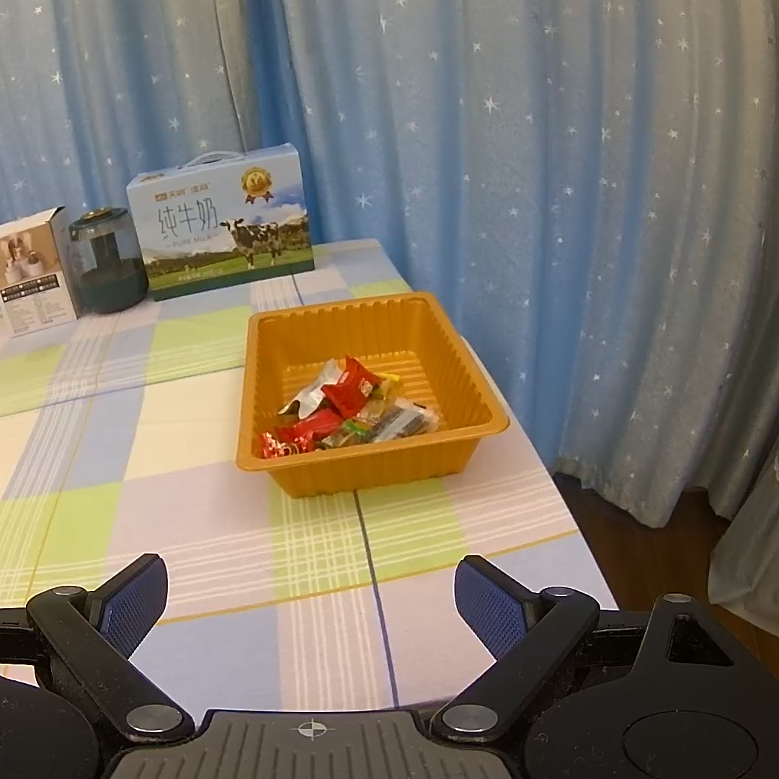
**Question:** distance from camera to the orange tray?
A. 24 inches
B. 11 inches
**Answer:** A. 24 inches

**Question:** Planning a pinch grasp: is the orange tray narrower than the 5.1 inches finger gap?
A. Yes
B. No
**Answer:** B. No

